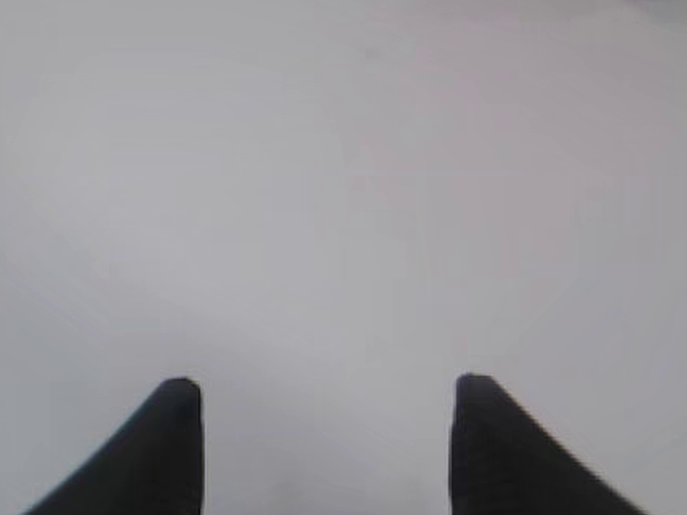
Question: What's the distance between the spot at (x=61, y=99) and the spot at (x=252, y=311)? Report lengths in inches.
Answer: 4.3 inches

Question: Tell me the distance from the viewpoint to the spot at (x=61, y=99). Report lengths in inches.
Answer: 11.8 inches

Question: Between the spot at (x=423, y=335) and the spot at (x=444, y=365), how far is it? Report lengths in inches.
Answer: 0.6 inches

